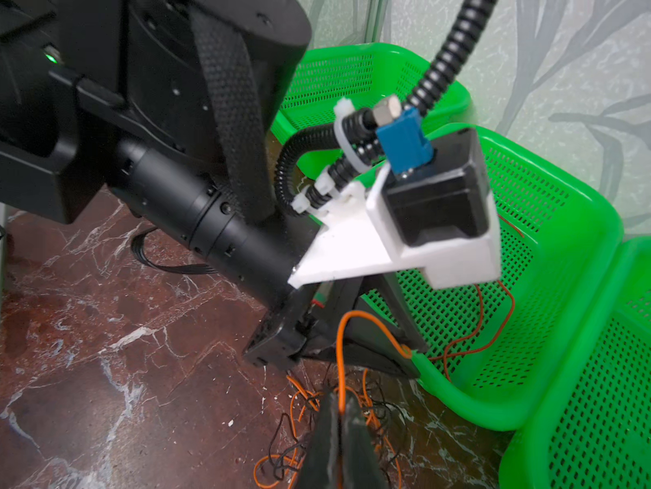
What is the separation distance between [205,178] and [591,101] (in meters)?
0.526

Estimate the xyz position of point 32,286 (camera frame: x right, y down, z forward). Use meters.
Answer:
(-0.339, 0.046, 0.332)

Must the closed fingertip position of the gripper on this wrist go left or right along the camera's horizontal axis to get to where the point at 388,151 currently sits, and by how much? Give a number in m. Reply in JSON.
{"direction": "right", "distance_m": 0.018}

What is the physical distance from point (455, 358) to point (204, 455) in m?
0.274

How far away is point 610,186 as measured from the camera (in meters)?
0.388

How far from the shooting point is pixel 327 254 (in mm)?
134

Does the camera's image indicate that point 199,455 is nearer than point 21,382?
Yes

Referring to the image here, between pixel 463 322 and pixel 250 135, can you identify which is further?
pixel 463 322

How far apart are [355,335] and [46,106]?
0.167 metres

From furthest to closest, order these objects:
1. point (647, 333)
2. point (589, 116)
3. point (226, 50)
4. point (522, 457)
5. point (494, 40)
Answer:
point (494, 40), point (589, 116), point (647, 333), point (522, 457), point (226, 50)

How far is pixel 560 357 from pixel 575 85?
38.6 cm

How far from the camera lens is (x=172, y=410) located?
0.888 ft

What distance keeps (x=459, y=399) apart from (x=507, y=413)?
0.123ft

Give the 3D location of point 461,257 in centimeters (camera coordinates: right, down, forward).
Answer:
(4.7, 0.4, 9.4)

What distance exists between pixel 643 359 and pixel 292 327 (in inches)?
18.31

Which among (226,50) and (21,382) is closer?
(226,50)

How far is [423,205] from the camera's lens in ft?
0.288

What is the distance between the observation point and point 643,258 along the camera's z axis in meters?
0.313

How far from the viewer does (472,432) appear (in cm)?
27.6

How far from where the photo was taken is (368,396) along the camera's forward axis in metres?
0.289

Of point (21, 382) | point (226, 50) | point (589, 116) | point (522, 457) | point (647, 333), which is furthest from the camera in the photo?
point (589, 116)

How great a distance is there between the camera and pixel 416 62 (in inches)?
22.83

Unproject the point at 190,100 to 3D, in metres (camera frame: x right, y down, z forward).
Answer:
(-0.047, -0.047, 0.099)

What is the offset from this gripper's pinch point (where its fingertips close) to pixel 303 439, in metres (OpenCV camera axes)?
(-0.023, 0.124, 0.170)

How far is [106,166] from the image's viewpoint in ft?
0.451

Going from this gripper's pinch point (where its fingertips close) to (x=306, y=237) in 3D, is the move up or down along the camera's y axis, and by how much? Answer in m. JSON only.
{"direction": "up", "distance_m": 0.054}

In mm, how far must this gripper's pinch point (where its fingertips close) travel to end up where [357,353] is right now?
71
